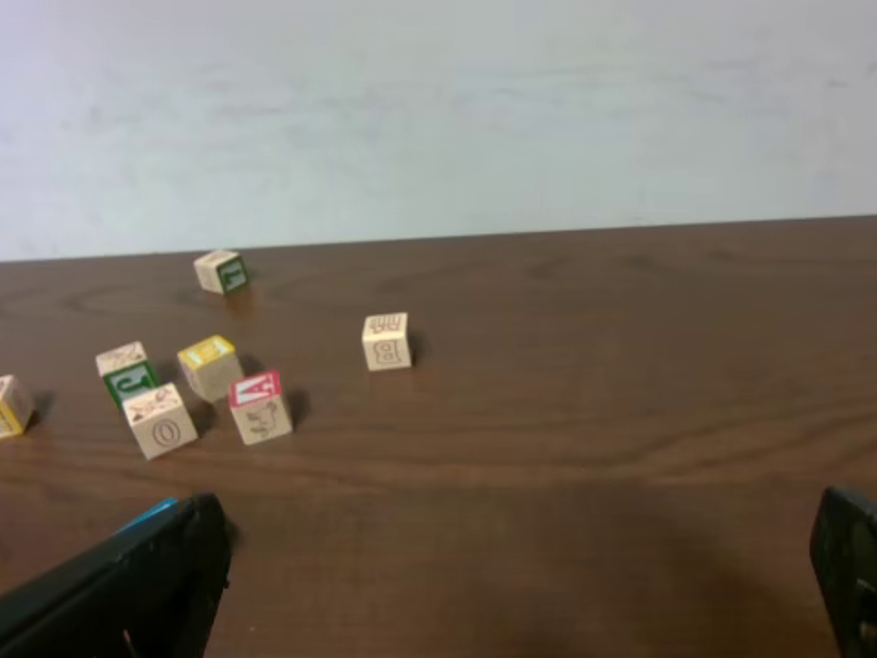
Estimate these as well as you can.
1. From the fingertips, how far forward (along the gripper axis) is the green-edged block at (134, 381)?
Approximately 0.276 m
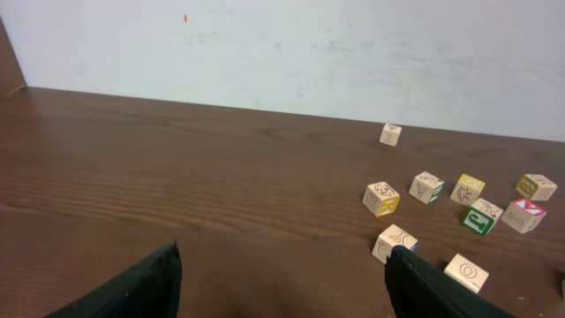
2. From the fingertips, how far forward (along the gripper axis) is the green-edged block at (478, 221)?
Approximately 0.211 m
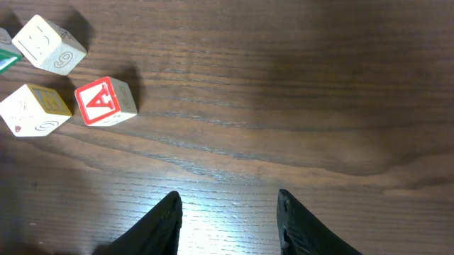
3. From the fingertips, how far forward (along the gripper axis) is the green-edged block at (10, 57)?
Approximately 0.133 m
